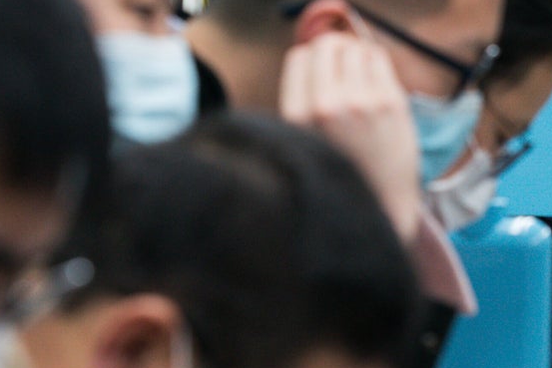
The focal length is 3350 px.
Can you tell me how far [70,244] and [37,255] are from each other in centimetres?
33

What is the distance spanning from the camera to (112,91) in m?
2.81

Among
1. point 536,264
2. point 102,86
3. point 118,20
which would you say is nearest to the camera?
point 102,86

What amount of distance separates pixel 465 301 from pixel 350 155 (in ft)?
1.94

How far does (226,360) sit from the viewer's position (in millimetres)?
2183

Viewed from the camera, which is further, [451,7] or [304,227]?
[451,7]

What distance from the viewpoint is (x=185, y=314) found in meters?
2.19

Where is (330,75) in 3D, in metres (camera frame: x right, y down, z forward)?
(0.05, -0.09, 2.89)

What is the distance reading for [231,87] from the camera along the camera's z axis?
3.22m

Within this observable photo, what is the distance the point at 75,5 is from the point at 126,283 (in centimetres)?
23

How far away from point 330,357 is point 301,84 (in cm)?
73

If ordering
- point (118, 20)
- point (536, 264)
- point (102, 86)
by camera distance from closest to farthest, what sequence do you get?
point (102, 86), point (118, 20), point (536, 264)

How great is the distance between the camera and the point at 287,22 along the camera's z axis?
320 centimetres

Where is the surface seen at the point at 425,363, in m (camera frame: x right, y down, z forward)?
(0.14, 0.17, 3.16)

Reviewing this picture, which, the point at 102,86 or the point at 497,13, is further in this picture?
the point at 497,13

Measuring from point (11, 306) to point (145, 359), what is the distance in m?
0.18

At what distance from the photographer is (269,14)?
323cm

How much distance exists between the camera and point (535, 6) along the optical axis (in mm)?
3460

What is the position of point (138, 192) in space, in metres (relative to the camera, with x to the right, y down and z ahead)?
(-0.09, 0.01, 2.26)

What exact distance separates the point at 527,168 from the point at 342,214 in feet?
6.61

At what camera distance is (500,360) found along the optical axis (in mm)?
3839

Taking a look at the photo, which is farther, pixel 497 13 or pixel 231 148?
pixel 497 13

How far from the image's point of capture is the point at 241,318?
218cm
